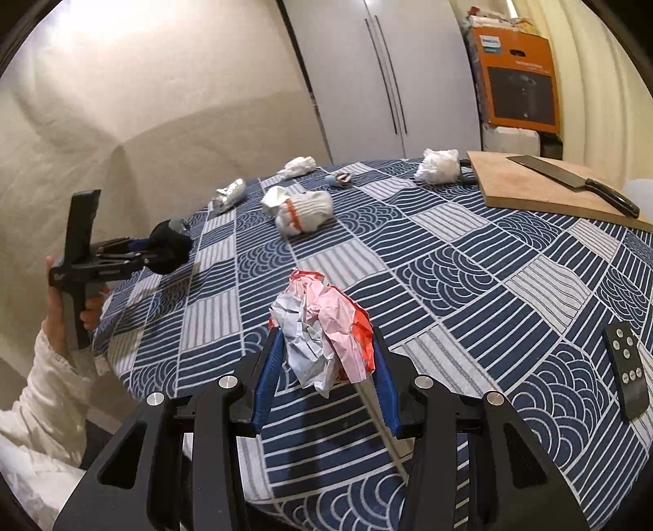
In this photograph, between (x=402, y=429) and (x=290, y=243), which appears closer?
(x=402, y=429)

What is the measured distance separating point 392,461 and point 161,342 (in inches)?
10.32

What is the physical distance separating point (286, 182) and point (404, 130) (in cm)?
118.9

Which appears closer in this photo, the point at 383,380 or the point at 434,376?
the point at 383,380

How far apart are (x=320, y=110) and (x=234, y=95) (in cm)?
98.8

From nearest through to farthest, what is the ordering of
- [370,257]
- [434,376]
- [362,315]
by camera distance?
[362,315]
[434,376]
[370,257]

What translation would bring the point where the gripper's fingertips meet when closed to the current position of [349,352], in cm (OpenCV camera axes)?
(1.1, -0.4, -2.7)

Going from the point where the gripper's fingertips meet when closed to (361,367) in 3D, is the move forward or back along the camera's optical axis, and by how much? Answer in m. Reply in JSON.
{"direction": "back", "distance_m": 0.029}

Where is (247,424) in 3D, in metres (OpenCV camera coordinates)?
(-0.021, 0.044, 0.063)

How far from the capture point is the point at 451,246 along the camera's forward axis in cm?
24.3

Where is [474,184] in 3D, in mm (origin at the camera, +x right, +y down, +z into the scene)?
(246, -142, 332)

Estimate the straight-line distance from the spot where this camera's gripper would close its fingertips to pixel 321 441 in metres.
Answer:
0.068

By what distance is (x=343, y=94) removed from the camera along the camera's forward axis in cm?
131.5

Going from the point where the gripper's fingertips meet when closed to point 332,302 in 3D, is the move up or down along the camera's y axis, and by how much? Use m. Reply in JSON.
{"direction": "up", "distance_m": 0.023}

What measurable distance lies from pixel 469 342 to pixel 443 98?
1571mm

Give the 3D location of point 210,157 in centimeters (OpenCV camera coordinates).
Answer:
(-30.1, -32.2, 60.1)

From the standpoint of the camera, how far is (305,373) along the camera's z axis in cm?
10.8

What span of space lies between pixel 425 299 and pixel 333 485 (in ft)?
0.522

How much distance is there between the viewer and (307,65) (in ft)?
4.042

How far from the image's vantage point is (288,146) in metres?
0.910

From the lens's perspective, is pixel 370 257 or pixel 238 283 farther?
pixel 238 283

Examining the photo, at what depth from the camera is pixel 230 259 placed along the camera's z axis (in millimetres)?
347

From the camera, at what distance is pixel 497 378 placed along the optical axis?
127mm

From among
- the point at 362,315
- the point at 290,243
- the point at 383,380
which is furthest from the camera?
the point at 290,243

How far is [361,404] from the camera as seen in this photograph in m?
0.147

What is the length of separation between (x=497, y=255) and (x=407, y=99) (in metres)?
1.469

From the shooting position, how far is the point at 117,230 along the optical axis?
41.7cm
